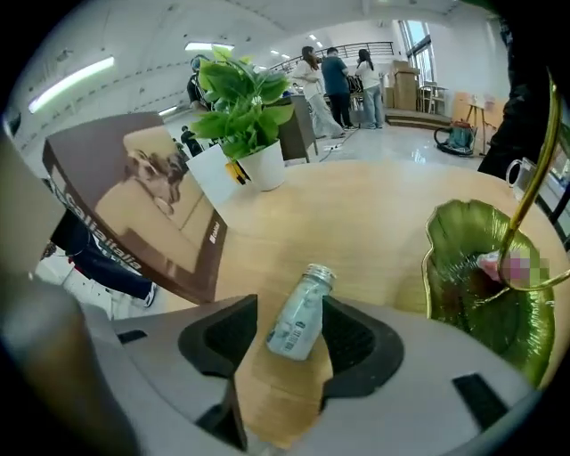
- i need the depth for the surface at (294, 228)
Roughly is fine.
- 0.21 meters from the camera.
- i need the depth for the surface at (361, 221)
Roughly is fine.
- 0.18 meters from the camera.
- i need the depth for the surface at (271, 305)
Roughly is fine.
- 0.14 meters from the camera.
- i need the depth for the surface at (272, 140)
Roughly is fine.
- 0.25 meters from the camera.
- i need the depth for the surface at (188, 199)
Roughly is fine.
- 0.17 meters from the camera.
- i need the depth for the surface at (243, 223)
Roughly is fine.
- 0.26 meters from the camera.
